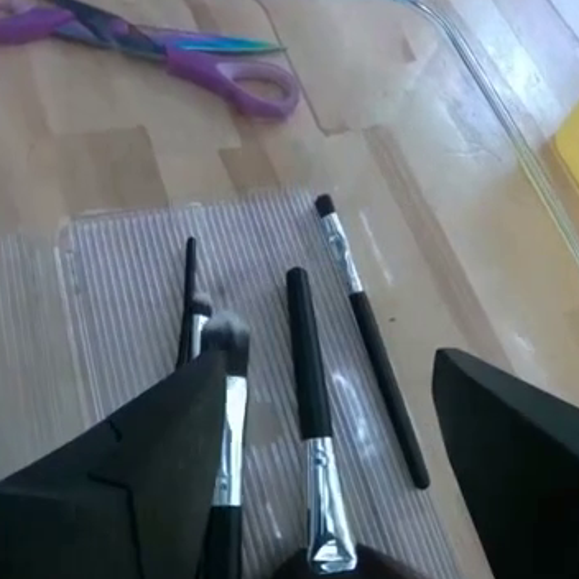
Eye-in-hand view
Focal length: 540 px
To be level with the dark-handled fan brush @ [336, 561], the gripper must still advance forty-four millimetres.
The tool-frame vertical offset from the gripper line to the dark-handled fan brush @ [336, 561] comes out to ninety-seven millimetres down.
